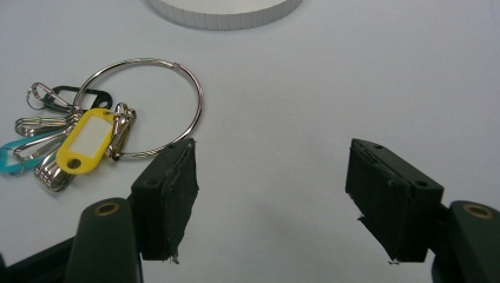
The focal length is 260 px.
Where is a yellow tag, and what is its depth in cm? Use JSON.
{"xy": [81, 150], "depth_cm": 15.0}
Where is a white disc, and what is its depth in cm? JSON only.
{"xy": [216, 14], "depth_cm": 21.4}
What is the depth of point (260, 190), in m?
0.155
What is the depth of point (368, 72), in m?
0.204
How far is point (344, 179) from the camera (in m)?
0.160
